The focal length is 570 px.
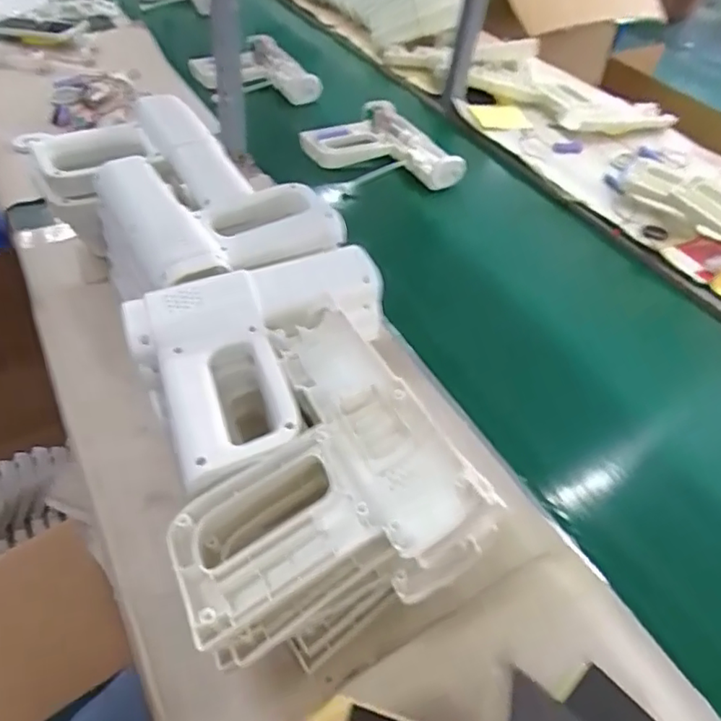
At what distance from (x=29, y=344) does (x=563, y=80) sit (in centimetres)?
116.0

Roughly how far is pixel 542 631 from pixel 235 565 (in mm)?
254

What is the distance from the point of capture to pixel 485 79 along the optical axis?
1107 millimetres

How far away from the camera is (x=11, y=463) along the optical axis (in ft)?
3.778

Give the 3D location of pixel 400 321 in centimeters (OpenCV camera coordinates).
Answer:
(6.3, -6.2, 89.3)

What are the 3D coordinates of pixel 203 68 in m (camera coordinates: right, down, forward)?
(-0.295, -0.547, 1.065)

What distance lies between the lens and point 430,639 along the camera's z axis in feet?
1.407

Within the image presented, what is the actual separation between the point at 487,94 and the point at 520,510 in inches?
33.75

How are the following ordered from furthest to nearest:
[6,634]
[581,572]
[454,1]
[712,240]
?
[454,1], [712,240], [6,634], [581,572]

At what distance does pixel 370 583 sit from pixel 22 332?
955mm

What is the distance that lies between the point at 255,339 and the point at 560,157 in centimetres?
76.7

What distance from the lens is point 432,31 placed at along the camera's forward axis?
45.75 inches

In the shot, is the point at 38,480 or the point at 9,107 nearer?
the point at 9,107

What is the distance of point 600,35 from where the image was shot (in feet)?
5.299

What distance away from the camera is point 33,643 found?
717 mm

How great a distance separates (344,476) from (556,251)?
61.7 centimetres

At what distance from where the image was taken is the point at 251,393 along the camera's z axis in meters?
0.489

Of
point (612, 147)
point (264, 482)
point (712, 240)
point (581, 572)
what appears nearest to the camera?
point (264, 482)

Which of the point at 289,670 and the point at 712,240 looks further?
the point at 712,240

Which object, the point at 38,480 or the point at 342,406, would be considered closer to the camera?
the point at 342,406

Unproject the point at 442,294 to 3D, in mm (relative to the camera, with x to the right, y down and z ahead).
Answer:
(129, -104, 892)

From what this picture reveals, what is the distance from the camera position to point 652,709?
39.9 centimetres

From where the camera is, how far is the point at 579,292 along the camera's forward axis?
85.6 centimetres
